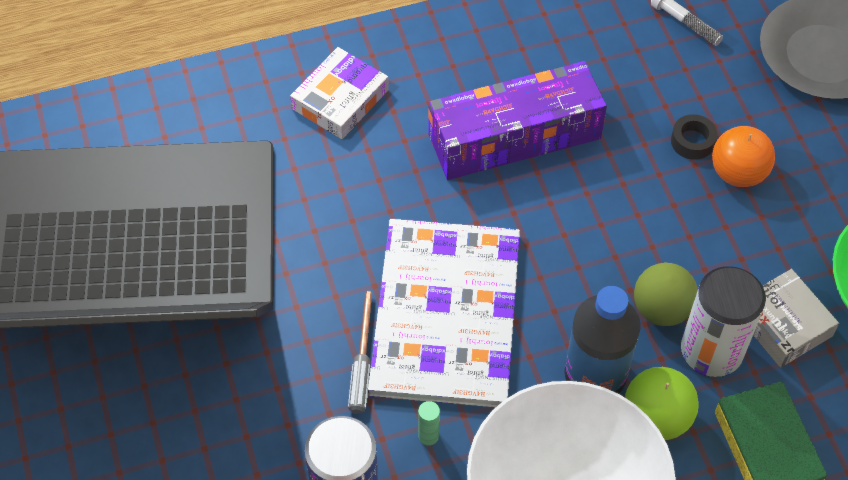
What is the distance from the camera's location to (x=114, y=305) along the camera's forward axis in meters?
1.561

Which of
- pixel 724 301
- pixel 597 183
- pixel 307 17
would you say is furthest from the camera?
pixel 307 17

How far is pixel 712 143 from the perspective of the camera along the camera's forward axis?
5.465 feet

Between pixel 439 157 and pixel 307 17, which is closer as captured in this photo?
pixel 439 157

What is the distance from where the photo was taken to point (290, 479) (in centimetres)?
147.0

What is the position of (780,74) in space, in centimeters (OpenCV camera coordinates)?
(41.6, -19.3, 171.9)

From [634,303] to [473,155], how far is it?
242 millimetres

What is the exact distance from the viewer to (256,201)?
5.350 feet

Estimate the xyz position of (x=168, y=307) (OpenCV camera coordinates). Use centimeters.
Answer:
(-26.0, 6.9, 149.8)

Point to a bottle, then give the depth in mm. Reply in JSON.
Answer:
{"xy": [603, 340], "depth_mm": 1420}

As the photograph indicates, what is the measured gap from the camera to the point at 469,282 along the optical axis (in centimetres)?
157.3

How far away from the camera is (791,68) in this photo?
173.9 centimetres

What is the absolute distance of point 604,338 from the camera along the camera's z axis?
1.418 meters

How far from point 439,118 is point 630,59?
27.4cm

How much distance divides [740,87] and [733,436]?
46.2cm

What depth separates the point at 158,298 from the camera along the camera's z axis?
1565mm

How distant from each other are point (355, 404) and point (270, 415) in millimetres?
89

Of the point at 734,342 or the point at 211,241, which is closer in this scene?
the point at 734,342

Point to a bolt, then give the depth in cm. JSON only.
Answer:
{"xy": [688, 20], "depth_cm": 176.3}
